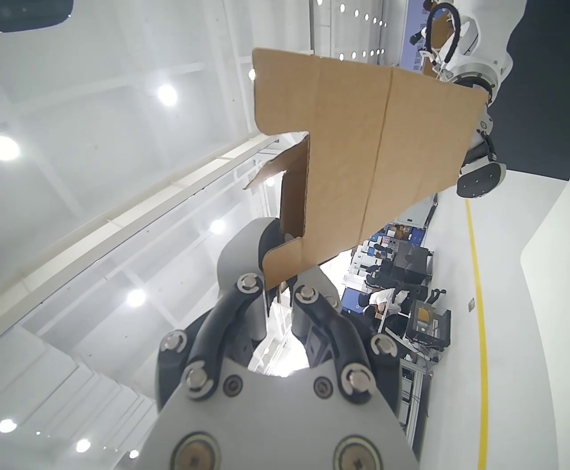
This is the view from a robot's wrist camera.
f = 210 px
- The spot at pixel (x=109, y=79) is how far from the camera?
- 526 centimeters
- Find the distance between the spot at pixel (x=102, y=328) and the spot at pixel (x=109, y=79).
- 736 centimeters
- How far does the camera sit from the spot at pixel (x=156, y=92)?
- 629 centimeters
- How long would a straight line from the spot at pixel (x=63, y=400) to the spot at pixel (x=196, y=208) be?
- 720 centimeters
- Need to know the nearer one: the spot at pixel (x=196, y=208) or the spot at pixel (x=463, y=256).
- the spot at pixel (x=463, y=256)
